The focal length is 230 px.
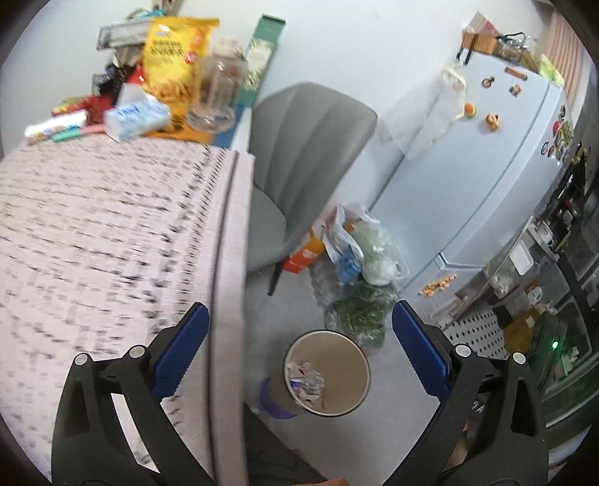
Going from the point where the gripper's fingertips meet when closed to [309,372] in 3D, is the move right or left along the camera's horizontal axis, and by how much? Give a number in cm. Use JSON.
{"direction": "right", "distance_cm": 3.4}

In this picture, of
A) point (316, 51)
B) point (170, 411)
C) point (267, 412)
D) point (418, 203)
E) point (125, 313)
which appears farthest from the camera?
point (418, 203)

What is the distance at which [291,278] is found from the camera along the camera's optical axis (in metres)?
1.210

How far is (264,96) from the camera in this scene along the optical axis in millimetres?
754

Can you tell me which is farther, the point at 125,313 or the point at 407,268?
the point at 407,268

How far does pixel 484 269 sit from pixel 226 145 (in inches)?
56.38

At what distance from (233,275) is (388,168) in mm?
1043

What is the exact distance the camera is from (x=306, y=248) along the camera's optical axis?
110.1 centimetres

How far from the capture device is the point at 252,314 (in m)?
0.989

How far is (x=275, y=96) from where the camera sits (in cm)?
73.5

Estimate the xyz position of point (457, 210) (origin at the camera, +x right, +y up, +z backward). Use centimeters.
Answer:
(58.7, 10.8, -70.3)

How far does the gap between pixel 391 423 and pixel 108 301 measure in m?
1.246

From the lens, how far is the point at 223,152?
16.26 inches

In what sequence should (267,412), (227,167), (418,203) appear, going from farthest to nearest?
(418,203) > (267,412) > (227,167)

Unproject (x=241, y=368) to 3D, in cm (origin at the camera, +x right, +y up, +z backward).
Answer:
(-5.3, -11.7, -18.2)

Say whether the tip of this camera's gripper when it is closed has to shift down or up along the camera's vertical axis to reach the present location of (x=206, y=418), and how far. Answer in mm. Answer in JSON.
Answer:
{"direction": "down", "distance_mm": 108}

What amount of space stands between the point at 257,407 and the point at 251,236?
66.6 cm

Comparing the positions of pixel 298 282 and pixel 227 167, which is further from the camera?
pixel 298 282

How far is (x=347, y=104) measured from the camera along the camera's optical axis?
0.631m

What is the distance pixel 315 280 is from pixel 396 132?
0.822 metres

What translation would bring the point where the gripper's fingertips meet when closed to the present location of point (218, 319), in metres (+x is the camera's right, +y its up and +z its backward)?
(-0.076, -0.041, -0.070)

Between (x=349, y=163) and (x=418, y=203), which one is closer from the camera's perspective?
(x=349, y=163)

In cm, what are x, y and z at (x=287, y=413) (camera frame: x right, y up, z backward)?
(-4.0, -59.7, -62.7)

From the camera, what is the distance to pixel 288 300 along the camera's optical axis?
43.60 inches

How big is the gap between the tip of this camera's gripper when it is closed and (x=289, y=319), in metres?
0.971

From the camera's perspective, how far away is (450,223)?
73.5 centimetres

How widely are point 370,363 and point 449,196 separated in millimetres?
875
